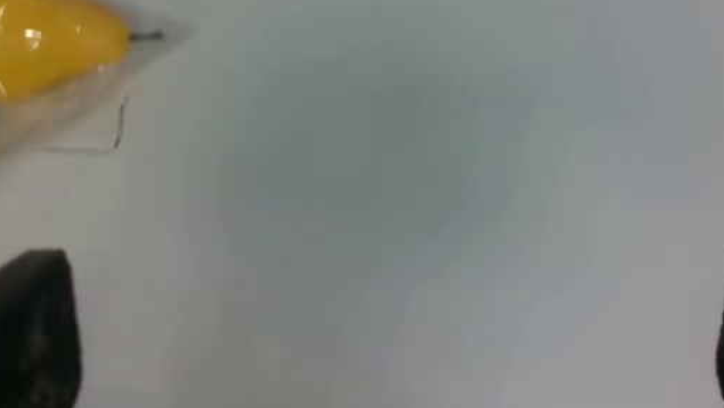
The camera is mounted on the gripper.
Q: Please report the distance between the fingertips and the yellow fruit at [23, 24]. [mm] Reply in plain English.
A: The distance from the fingertips to the yellow fruit at [23, 24] is 381 millimetres.
